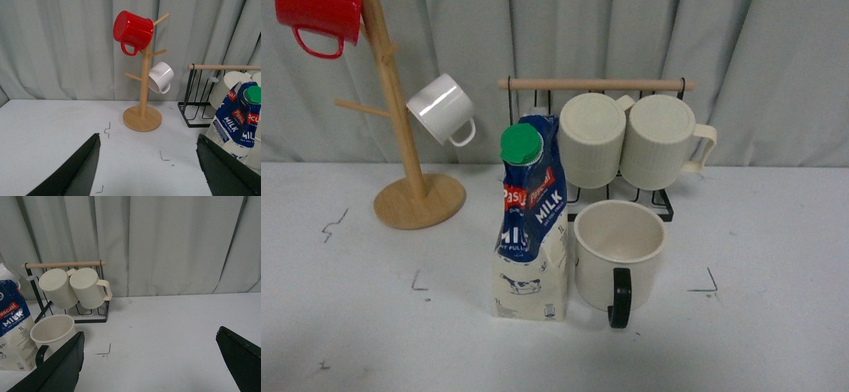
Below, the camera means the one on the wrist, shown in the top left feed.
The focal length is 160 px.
Query: How far would my fingertips travel in a straight line to get to the mug tree seen at 142,98? Use mm. Tell me briefly.
Result: Estimated at 382 millimetres.
